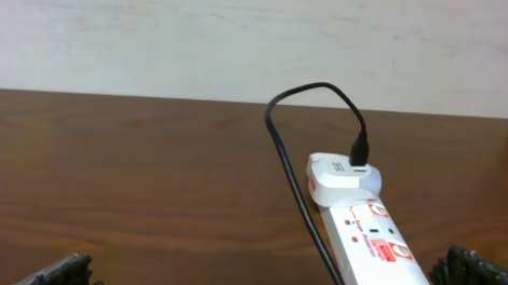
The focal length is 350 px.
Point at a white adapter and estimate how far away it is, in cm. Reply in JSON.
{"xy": [382, 272], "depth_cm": 28.1}
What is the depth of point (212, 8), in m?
0.529
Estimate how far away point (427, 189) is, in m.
0.433
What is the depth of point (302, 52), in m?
0.579
